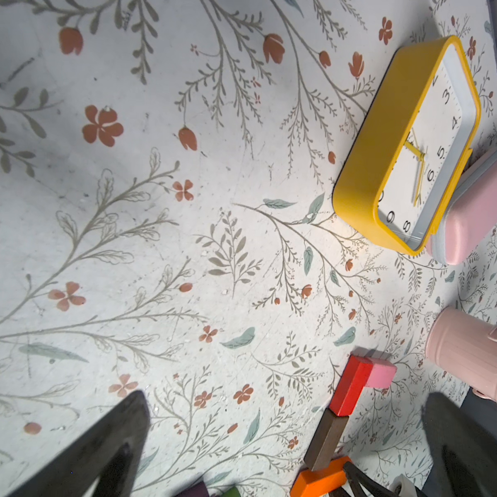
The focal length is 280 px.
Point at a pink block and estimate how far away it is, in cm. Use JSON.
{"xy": [384, 371], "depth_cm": 32.7}
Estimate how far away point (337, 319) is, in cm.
27.4
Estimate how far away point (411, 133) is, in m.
0.223
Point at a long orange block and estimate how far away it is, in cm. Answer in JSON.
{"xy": [317, 482], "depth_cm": 30.3}
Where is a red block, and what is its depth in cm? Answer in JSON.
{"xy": [356, 373], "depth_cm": 29.3}
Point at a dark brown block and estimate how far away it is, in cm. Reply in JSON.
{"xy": [331, 427], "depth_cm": 29.3}
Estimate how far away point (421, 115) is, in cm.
22.5
